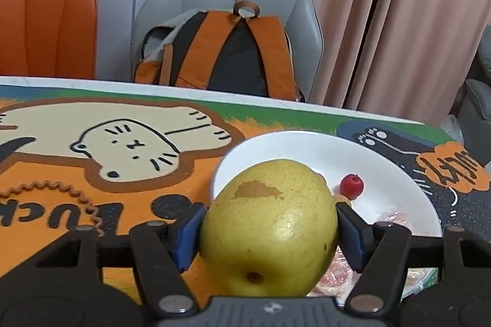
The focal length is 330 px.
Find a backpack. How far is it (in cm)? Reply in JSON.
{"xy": [225, 51], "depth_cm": 69.7}
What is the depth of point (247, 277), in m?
0.108
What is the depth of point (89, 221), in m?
0.236
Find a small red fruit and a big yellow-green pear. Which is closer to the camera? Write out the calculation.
Small red fruit: at (351, 187), depth ≈ 31.6 cm
Big yellow-green pear: at (268, 239), depth ≈ 10.7 cm
Depths: 10.7 < 31.6
Closer to the camera: big yellow-green pear
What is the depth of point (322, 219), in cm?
11.9
